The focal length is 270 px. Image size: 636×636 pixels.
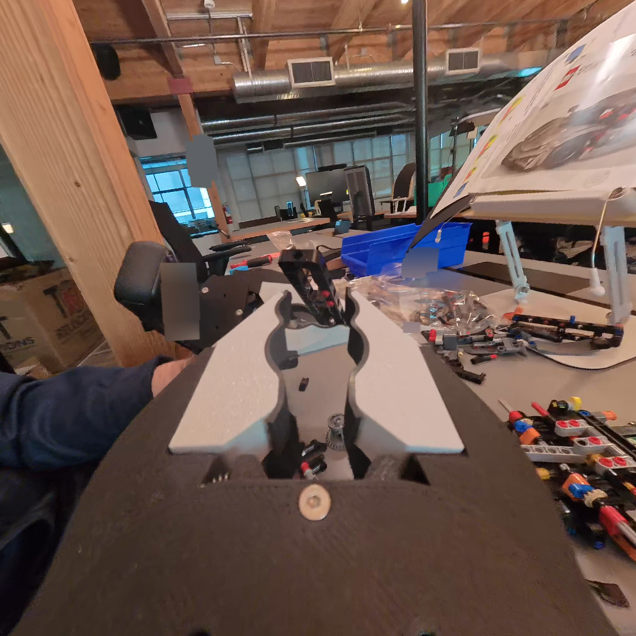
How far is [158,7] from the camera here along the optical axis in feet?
9.34

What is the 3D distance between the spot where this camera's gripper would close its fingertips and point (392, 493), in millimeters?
113

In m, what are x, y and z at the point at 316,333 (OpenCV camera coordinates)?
(-0.001, 0.013, 0.221)

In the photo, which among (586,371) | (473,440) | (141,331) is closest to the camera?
(473,440)

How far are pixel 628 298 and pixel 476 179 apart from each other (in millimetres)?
281

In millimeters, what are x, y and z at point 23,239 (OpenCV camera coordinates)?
(-3247, -868, 2944)

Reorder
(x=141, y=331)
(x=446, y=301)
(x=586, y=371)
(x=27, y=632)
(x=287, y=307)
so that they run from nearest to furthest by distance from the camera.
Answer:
(x=27, y=632) < (x=287, y=307) < (x=586, y=371) < (x=446, y=301) < (x=141, y=331)

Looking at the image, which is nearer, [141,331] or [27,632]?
[27,632]

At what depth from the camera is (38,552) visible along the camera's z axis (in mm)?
236

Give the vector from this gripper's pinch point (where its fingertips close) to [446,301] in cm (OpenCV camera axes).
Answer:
(19.6, -1.0, 25.5)

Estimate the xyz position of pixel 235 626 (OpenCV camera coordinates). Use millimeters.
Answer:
(-11, 42, 37)

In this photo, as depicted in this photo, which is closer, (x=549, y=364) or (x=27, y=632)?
(x=27, y=632)

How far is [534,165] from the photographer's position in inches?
13.16

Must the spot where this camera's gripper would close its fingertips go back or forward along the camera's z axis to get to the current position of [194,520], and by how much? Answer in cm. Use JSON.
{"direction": "back", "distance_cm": 10.6}

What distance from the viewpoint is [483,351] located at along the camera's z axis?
0.35 metres

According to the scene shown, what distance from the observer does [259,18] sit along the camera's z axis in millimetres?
3296

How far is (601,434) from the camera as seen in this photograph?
0.610 ft

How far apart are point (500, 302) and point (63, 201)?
0.89 meters

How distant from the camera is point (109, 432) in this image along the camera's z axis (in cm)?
30.0

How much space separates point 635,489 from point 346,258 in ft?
2.27

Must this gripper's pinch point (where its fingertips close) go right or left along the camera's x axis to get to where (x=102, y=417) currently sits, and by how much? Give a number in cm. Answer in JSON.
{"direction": "left", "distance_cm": 23.9}

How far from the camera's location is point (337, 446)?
24.8 centimetres

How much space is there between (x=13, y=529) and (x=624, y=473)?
0.46 meters

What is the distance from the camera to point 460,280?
611mm

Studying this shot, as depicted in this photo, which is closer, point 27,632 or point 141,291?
point 27,632

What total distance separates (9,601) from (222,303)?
0.29 m

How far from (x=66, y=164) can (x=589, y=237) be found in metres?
2.55
